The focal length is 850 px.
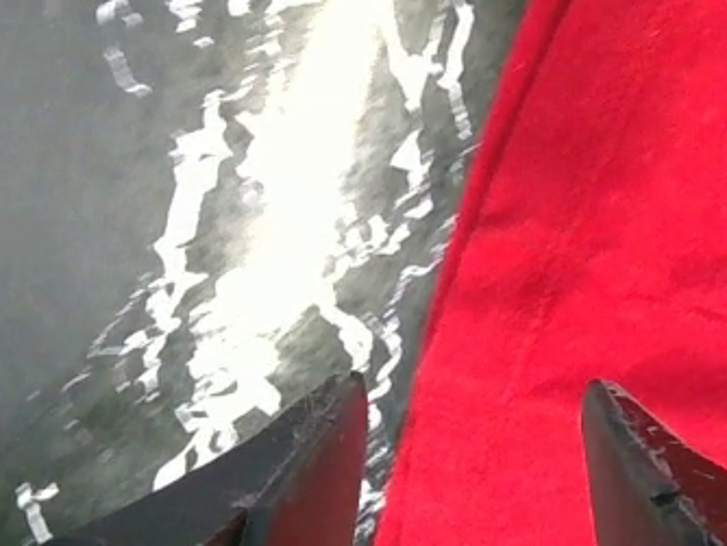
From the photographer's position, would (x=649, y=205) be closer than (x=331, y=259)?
Yes

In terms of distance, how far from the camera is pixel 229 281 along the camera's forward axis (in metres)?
0.233

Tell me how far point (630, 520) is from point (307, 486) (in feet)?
0.137

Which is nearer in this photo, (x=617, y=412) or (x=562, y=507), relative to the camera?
(x=617, y=412)

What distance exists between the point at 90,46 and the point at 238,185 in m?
0.048

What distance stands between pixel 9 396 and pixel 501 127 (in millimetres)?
162

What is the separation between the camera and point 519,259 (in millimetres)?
213

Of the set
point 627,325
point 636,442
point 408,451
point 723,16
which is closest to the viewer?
point 636,442

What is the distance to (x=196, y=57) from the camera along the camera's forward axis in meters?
0.215

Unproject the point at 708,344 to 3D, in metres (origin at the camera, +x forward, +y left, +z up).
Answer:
(0.210, -0.089, -0.019)

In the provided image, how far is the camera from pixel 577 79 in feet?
0.645

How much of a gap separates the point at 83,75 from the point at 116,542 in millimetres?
167

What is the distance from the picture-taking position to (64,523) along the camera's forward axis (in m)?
0.271

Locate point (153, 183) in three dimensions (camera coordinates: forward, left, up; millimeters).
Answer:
(228, 53, 23)

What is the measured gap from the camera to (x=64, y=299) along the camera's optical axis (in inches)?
9.63

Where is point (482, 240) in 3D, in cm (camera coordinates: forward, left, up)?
(21.4, -3.0, 0.8)

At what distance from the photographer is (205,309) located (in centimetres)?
23.7

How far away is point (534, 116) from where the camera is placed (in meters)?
0.202

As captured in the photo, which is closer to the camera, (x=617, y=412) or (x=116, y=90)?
(x=617, y=412)

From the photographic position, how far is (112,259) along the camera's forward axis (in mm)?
238

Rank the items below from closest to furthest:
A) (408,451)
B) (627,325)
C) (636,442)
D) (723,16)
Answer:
(636,442) < (723,16) < (627,325) < (408,451)

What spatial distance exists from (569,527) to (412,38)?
5.48 inches
